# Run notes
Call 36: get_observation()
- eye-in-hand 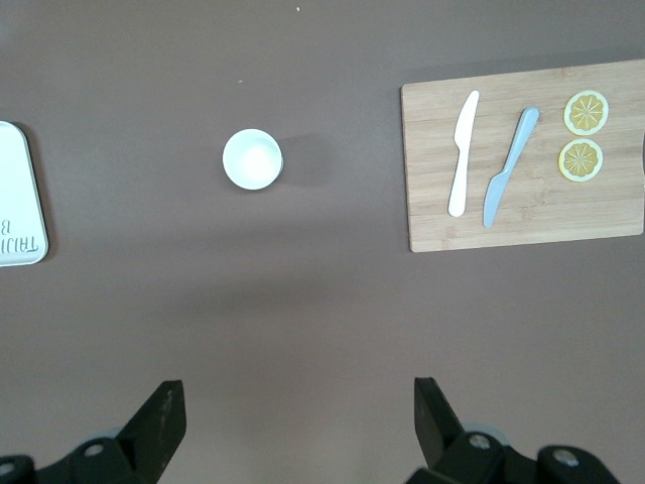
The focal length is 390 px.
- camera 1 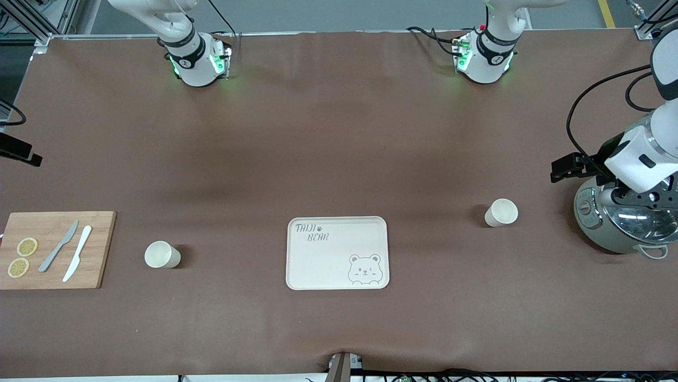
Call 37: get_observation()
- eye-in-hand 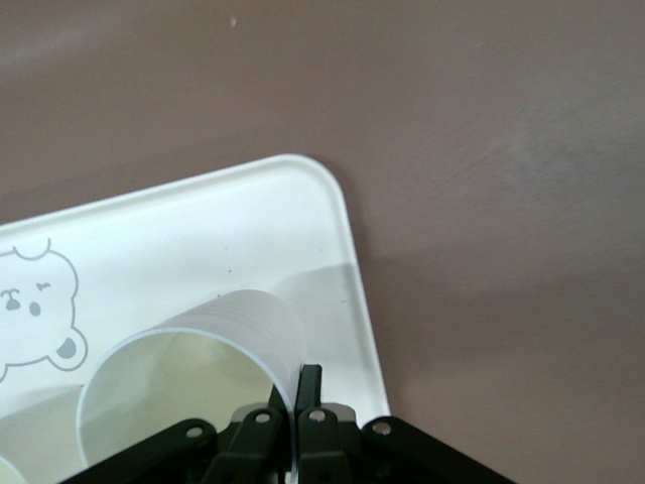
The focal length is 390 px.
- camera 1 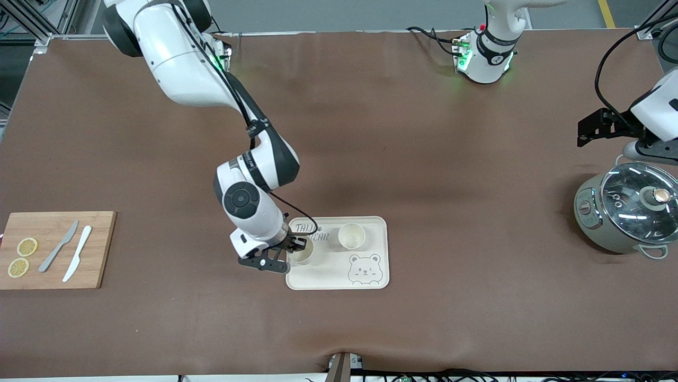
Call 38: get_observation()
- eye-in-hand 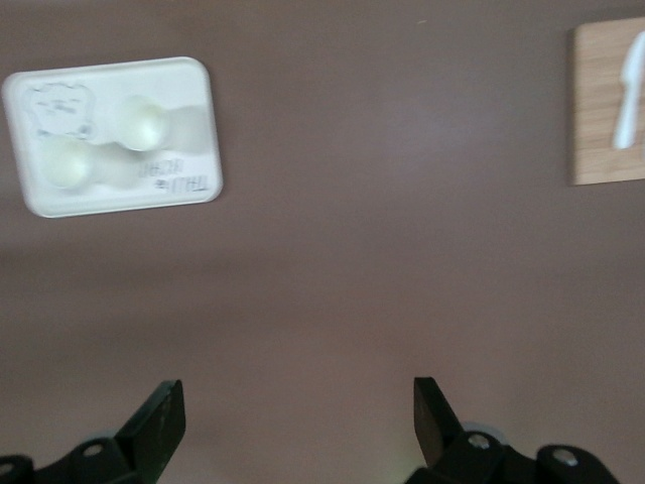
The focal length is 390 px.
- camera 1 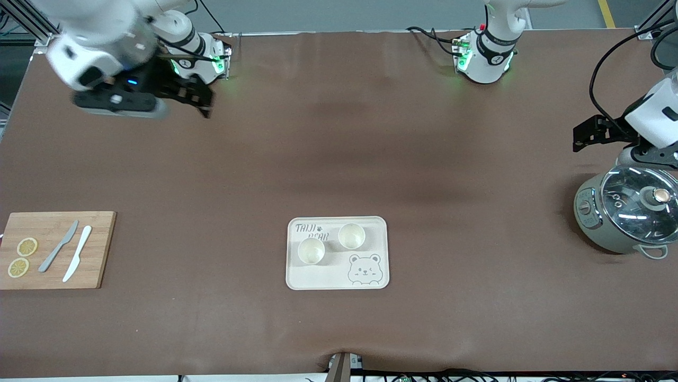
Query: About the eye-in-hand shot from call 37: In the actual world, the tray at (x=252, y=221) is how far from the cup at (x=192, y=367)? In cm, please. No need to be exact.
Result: 9
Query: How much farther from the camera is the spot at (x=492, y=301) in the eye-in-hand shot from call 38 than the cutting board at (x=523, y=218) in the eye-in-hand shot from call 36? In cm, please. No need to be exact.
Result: 10
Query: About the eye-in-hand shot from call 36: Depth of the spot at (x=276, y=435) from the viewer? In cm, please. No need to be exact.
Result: 65
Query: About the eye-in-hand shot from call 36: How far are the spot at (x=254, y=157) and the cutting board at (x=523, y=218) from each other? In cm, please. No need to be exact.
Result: 39
